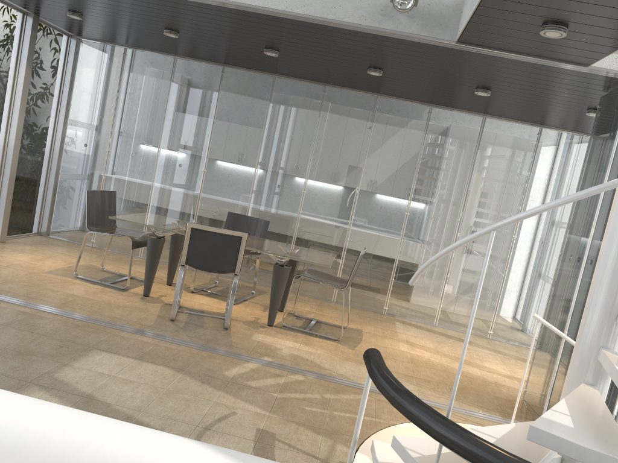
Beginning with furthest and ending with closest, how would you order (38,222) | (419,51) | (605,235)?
(38,222)
(419,51)
(605,235)

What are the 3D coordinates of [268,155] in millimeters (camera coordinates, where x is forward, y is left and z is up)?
(6888, 517, 983)

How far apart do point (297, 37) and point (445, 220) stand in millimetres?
3120

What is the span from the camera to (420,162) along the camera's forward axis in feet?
21.8

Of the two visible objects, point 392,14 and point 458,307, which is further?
point 458,307

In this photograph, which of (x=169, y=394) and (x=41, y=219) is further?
(x=41, y=219)

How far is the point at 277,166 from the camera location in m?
6.87

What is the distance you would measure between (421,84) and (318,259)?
2.11m

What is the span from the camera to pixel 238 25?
468 cm

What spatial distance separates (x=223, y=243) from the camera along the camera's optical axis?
4.78 m

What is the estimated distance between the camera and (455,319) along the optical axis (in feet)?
22.2

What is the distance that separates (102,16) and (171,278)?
9.33 ft

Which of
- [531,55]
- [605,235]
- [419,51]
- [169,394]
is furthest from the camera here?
[419,51]

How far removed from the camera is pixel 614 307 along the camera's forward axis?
2639mm

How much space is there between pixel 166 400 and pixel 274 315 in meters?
2.06

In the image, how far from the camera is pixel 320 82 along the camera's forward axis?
6709mm

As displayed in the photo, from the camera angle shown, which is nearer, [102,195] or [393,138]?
[102,195]

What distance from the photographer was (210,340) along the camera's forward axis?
455 centimetres

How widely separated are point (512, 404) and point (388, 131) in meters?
3.53

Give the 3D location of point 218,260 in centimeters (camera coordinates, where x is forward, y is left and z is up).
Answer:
(482, 81, -26)

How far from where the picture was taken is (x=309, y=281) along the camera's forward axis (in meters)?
6.94

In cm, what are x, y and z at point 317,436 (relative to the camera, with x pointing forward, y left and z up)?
(326, -5, -125)

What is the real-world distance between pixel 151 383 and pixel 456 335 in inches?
164
